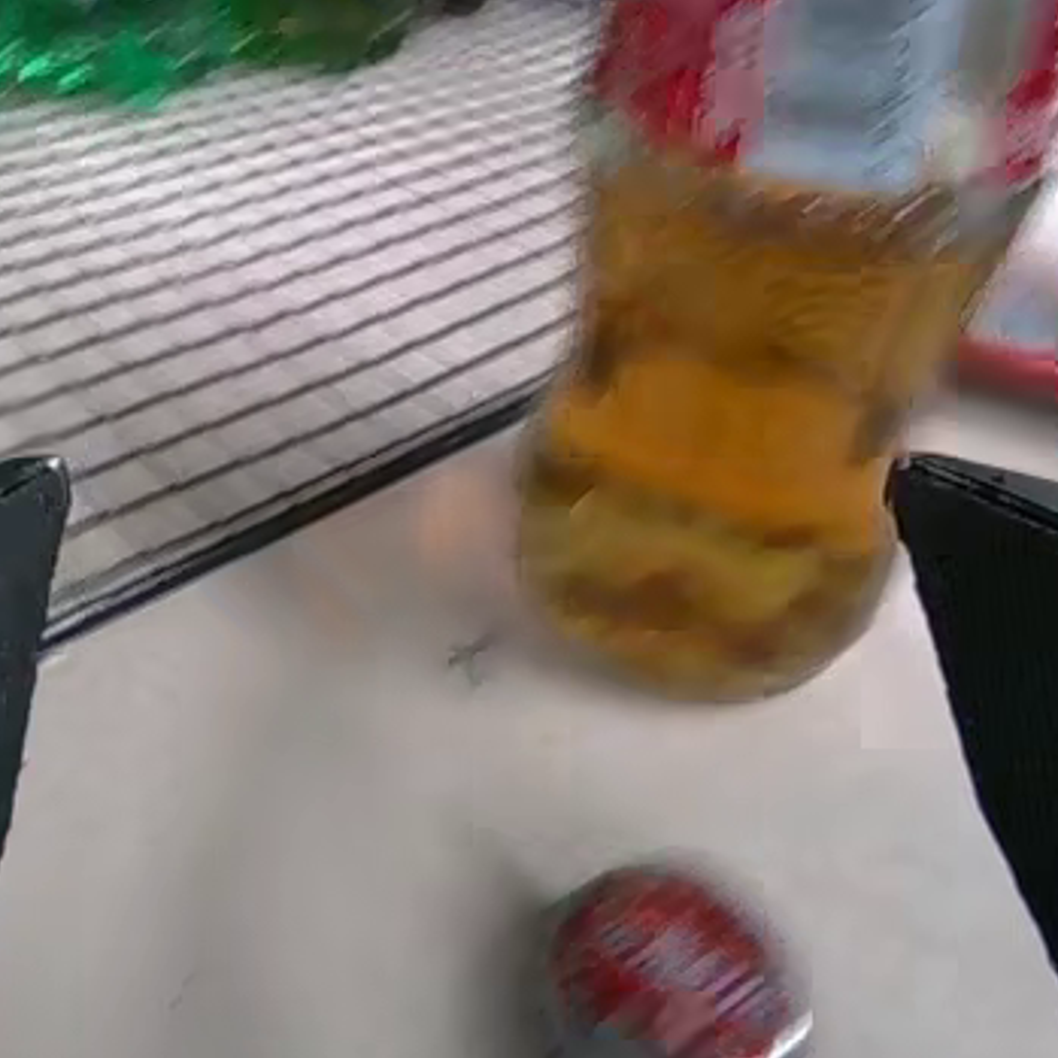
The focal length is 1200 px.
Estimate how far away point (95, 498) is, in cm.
18.6
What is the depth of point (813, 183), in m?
0.125
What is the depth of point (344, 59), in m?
0.358
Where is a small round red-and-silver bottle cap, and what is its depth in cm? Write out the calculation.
Position in the image: (674, 998)
Edge pixels: (538, 998), (804, 998)
Size in the image = 804 - 538 = 266 px
Real size ~ 2.7 cm
Depth = focal length * real size / size in the image = 1200 * 2.7 / 266 = 12.2 cm
